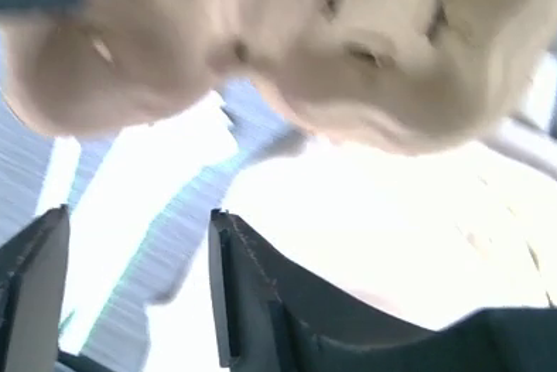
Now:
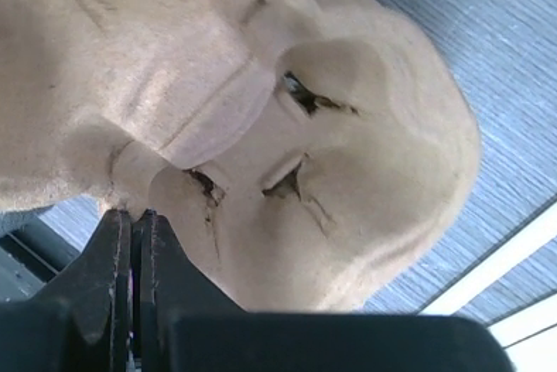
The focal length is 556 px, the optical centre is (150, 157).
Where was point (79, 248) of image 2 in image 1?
out of view
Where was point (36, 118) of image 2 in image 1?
out of view
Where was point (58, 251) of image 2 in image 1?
out of view
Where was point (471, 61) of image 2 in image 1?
out of view
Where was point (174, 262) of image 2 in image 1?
on the gripper
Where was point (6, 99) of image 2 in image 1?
out of view
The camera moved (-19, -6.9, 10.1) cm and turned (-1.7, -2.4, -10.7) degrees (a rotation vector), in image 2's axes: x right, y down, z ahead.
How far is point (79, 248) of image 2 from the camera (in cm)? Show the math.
Same point in image 1: out of view, so can't triangulate
Estimated depth ≈ 34.0 cm
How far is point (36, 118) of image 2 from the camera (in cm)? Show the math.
Same point in image 1: out of view, so can't triangulate
Estimated depth ≈ 14.4 cm
